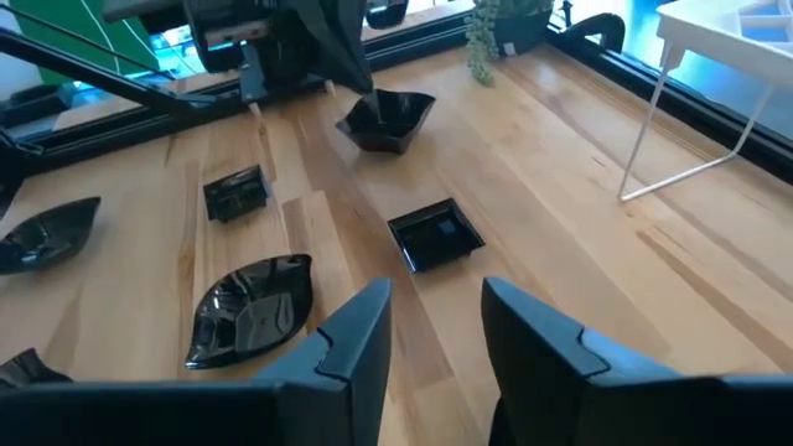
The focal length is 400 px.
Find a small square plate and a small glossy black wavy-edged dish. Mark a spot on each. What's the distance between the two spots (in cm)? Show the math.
Small square plate: at (436, 236), depth ≈ 33.9 cm
Small glossy black wavy-edged dish: at (254, 307), depth ≈ 31.3 cm
Gap across the image ≈ 15.5 cm
Depth gap = 33.9 - 31.3 = 2.6 cm
Total distance = √(gap across the image² + depth gap²) = √(15.5² + 2.6²) = 15.7 cm
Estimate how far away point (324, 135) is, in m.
0.487
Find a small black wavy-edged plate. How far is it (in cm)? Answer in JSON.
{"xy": [381, 131], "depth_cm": 45.6}
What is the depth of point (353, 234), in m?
0.367
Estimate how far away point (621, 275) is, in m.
0.299
